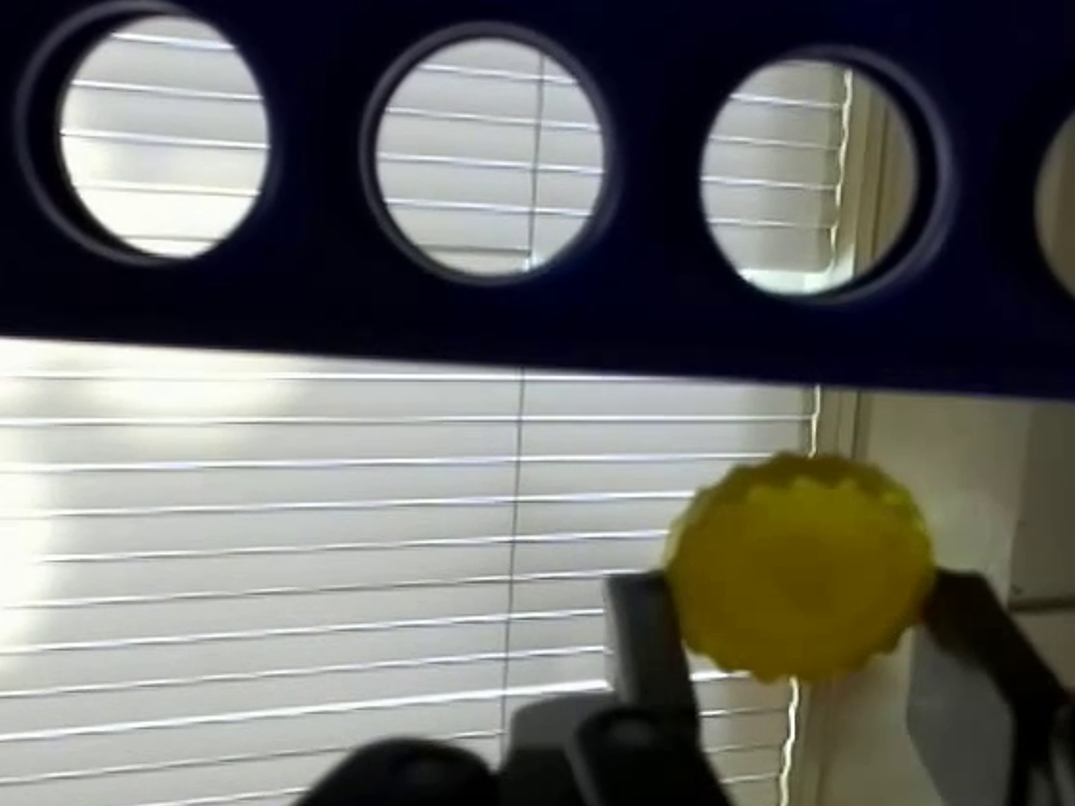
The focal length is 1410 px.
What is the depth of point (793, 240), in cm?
75.2
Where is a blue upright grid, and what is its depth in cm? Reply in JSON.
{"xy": [501, 332], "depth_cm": 15.1}
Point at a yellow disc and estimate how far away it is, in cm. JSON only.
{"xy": [801, 567], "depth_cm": 16.8}
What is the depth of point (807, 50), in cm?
14.7
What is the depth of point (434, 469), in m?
0.702
